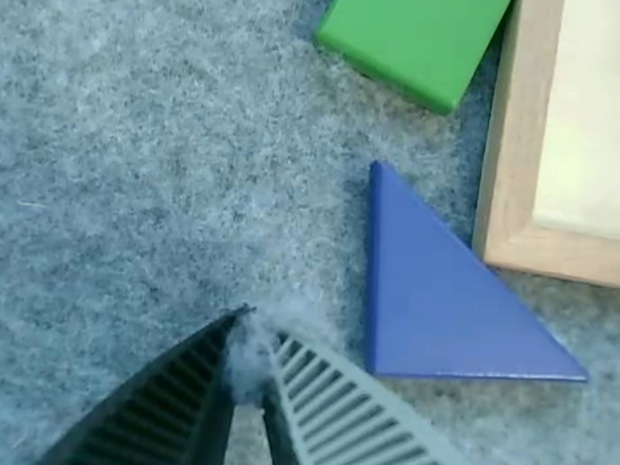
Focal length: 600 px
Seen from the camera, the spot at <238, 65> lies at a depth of 13.8 cm.
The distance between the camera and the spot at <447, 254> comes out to 12.8 cm.
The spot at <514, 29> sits 13.5 cm from the camera.
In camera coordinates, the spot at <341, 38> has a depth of 13.0 cm.
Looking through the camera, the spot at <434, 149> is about 13.9 cm away.
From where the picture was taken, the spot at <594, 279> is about 13.1 cm away.
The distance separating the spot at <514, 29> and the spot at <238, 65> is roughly 6.2 cm.
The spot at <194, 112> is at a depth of 13.6 cm.
